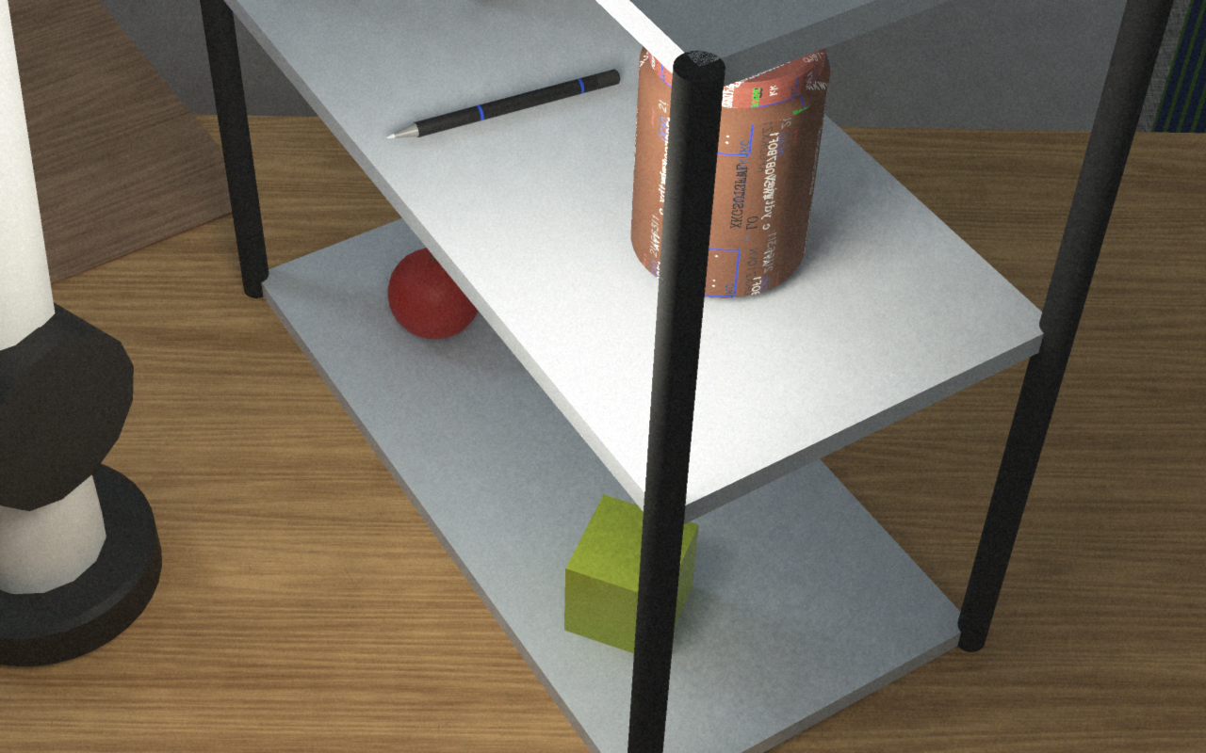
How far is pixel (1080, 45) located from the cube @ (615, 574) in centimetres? 95.8 cm
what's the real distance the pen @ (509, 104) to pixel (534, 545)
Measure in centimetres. 27.8 cm
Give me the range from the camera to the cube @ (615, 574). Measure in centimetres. 107.5 cm
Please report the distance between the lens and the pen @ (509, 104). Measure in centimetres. 104.4 cm
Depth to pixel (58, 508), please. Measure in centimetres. 106.5 cm
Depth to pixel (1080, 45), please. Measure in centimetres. 181.0 cm
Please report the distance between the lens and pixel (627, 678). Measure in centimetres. 109.8 cm
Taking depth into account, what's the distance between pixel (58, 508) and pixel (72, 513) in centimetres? 1.4 cm
